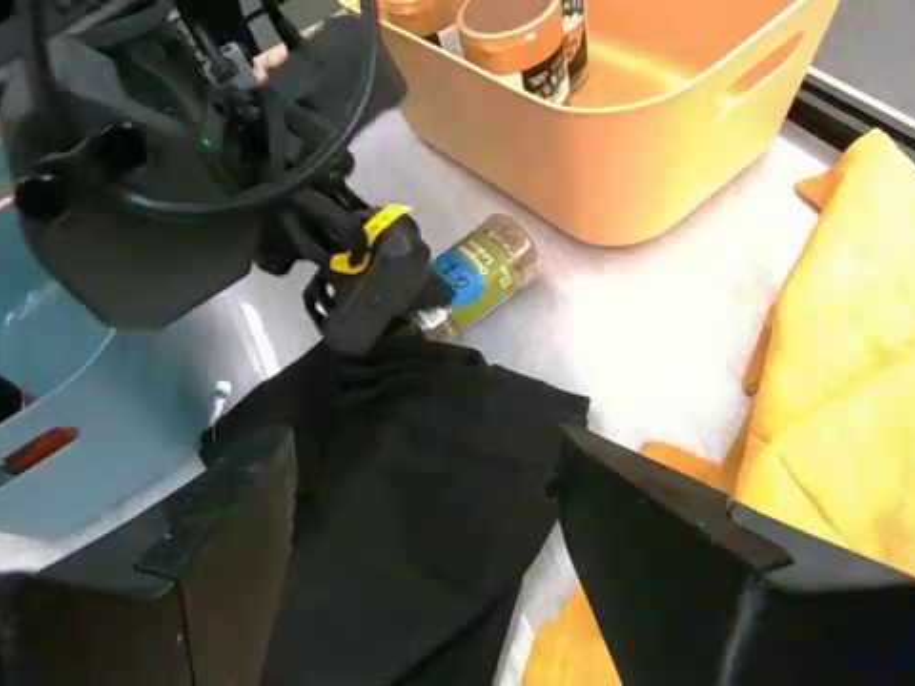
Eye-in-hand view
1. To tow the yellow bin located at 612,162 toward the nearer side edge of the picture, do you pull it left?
no
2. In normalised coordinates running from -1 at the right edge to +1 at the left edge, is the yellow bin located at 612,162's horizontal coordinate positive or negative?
negative
